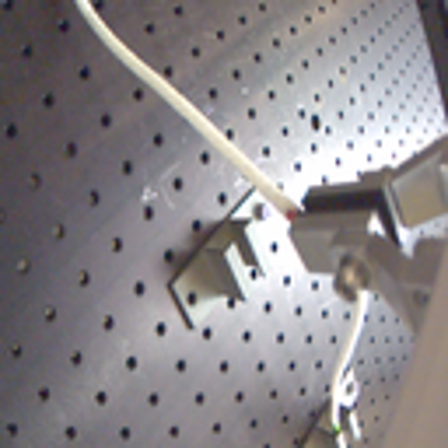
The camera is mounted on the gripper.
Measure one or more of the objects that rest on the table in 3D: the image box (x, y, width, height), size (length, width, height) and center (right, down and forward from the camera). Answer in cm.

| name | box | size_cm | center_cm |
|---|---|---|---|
| metal bracket | [168, 192, 126, 134] | [10.0, 4.5, 2.9] | [1.5, 1.7, 24.6] |

